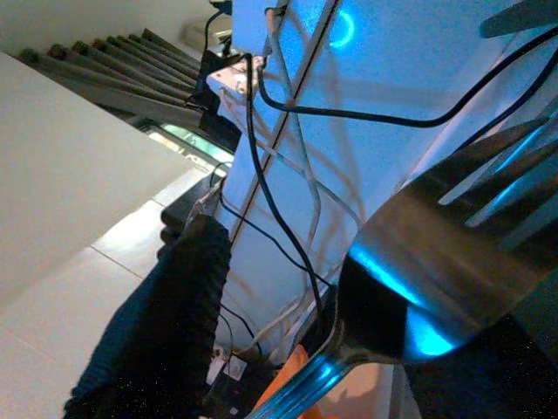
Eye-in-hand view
Q1. Which one is more in the foreground, the spot at pixel (357,202) or the spot at pixel (357,48)?
(1) the spot at pixel (357,48)
(2) the spot at pixel (357,202)
A1. 1

Q2. Give an estimate of the distance between the spot at pixel (357,202) and the spot at pixel (497,257).
(1) 203mm
(2) 362mm
A2. 2

Q3. please estimate depth for the spot at pixel (308,22)
(1) 703mm
(2) 329mm
A3. 2

Q4. which one is more distant the spot at pixel (497,257) or the spot at pixel (213,80)
(1) the spot at pixel (497,257)
(2) the spot at pixel (213,80)
A4. 2

Q5. Estimate the distance from the camera to the spot at pixel (432,335).
(1) 73mm
(2) 33mm
(3) 49mm
(4) 108mm
A5. 1

